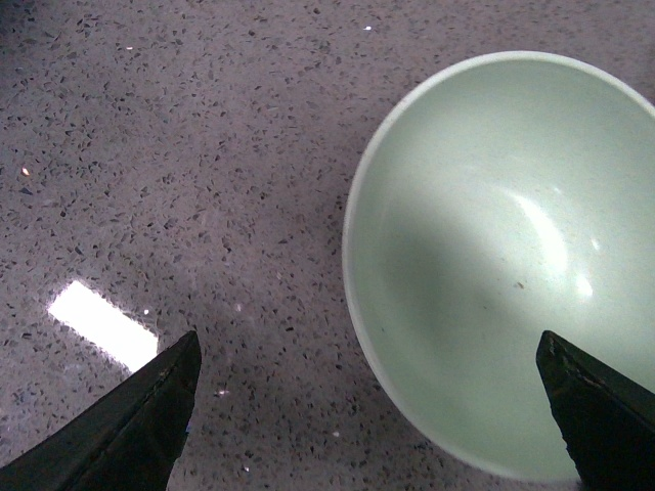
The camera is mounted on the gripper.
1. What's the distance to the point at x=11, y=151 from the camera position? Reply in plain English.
From where the picture was taken, the point at x=11, y=151 is about 152 mm away.
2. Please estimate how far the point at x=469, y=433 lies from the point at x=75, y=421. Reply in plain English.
The direct distance between the point at x=469, y=433 and the point at x=75, y=421 works out to 106 mm.
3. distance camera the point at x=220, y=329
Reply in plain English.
From where the picture was taken, the point at x=220, y=329 is about 157 mm away.
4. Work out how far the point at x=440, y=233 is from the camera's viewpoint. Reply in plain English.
The point at x=440, y=233 lies at roughly 172 mm from the camera.
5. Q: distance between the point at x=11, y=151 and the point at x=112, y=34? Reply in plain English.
The straight-line distance between the point at x=11, y=151 and the point at x=112, y=34 is 61 mm.
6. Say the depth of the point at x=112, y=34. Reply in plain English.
Seen from the camera, the point at x=112, y=34 lies at a depth of 164 mm.
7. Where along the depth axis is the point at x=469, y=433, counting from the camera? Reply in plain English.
The point at x=469, y=433 is at a depth of 124 mm.
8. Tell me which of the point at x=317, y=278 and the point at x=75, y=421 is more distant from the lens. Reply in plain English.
Of the point at x=317, y=278 and the point at x=75, y=421, the one with the larger depth is the point at x=317, y=278.
